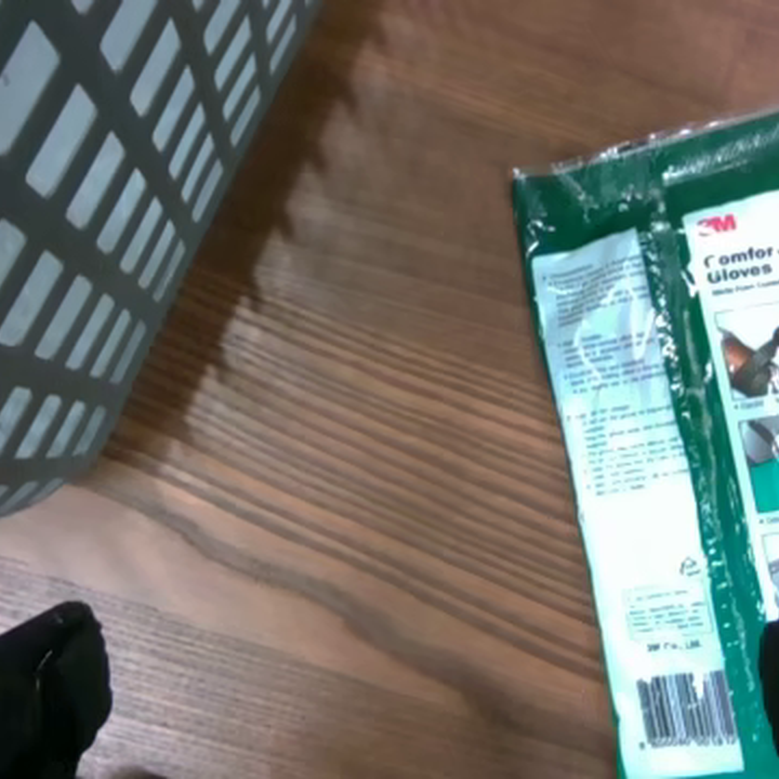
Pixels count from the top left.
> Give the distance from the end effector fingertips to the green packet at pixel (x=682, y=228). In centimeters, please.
26.6 centimeters
